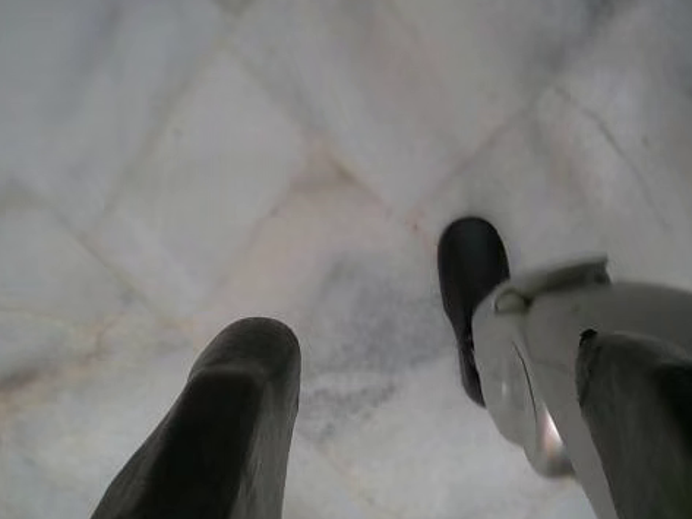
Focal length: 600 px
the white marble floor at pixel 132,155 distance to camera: 0.643 metres.
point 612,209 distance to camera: 0.586 metres.
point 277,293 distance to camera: 0.631 metres.
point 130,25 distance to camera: 0.634 metres.
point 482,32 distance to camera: 0.592 metres.
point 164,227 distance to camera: 0.644 metres.
